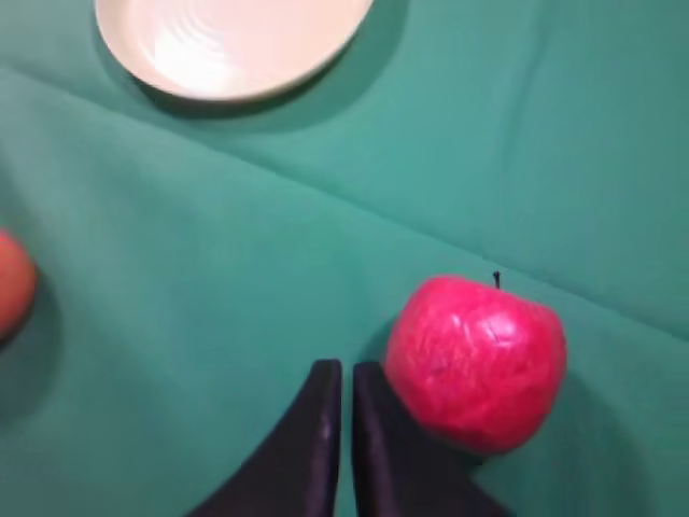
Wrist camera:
- Where along the depth axis is the table at (517, 141), counting from the camera in metres?
- 0.307 m
- Is pixel (570, 452) further away from the camera than pixel (208, 293)?
- no
- What's the z-distance of pixel (685, 267) from the camera in metres?
- 0.271 m
